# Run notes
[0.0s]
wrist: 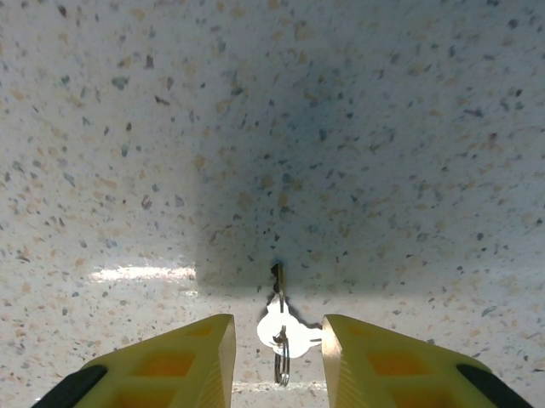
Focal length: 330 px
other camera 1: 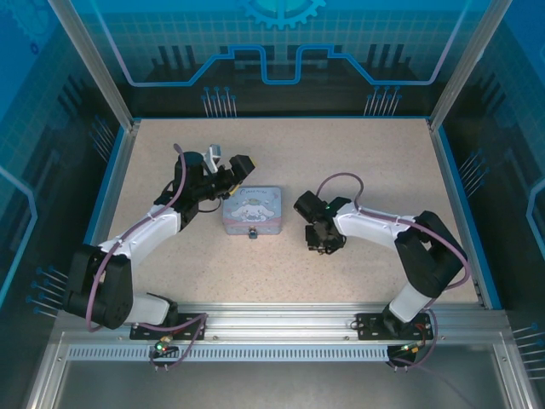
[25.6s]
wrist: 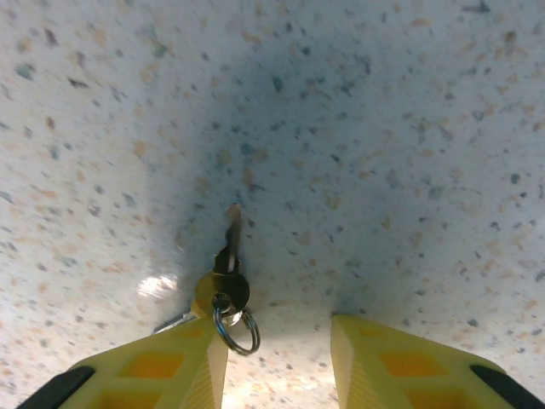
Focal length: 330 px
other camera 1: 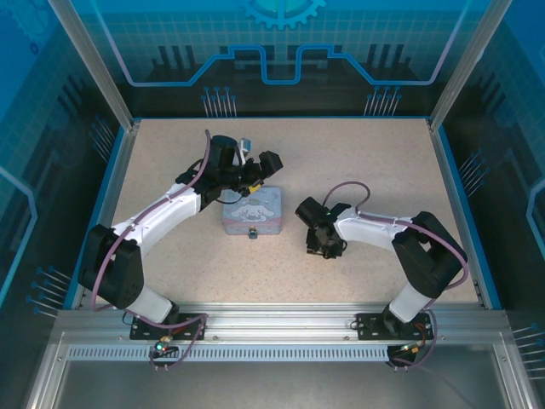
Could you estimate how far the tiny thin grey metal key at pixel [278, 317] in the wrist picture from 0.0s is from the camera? It's 111 mm away.
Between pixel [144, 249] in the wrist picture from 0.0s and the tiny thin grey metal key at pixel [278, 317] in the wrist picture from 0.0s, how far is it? Best guess: 48 mm.
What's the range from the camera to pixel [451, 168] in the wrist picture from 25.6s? 76 mm from the camera.
